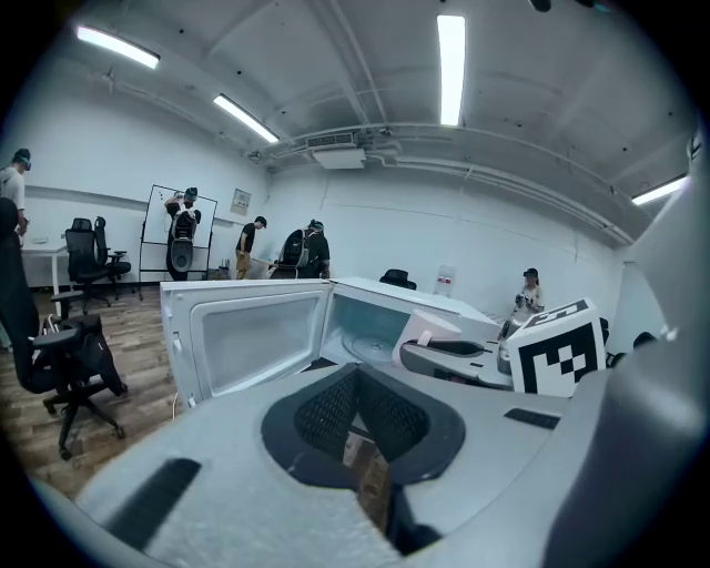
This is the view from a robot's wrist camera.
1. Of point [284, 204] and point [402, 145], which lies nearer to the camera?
point [402, 145]
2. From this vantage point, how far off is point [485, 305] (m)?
roughly 2.28 m
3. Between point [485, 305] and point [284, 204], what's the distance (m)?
roughly 4.57 m
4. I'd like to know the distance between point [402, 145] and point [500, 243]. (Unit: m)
roughly 2.32 m
